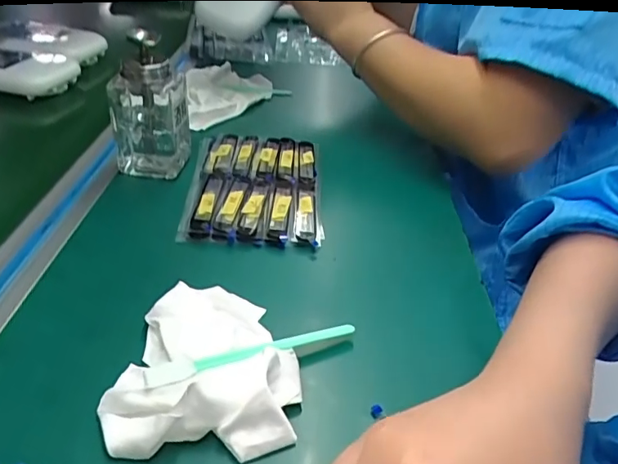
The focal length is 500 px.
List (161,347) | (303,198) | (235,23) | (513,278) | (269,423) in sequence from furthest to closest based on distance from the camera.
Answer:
(235,23)
(303,198)
(513,278)
(161,347)
(269,423)

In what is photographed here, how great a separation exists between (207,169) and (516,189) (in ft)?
0.955

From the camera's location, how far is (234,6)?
1.855ft

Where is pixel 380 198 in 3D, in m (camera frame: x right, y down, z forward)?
(0.081, -0.038, 0.565)

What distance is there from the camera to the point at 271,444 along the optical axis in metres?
0.239

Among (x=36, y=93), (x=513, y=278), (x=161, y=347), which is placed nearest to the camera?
(x=161, y=347)

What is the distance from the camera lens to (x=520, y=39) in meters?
0.370

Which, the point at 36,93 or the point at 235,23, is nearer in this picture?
the point at 36,93

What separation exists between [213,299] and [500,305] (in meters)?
0.355

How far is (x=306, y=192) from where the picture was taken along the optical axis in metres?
0.417

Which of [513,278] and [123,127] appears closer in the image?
[513,278]

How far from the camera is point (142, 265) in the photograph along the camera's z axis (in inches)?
14.51

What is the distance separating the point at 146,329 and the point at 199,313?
31 mm

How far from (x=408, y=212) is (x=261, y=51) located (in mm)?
301

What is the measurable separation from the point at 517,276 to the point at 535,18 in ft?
0.643

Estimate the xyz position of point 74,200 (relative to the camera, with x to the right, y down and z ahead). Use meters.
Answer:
(-0.182, -0.024, 0.388)

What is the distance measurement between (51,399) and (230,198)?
0.633ft

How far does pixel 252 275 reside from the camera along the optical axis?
608 millimetres

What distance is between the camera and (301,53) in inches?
27.69

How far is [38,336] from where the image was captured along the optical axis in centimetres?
28.4

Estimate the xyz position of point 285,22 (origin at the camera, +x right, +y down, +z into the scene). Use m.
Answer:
(-0.033, -0.294, 0.701)

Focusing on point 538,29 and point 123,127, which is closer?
point 538,29

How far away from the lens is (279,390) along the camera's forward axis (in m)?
0.257
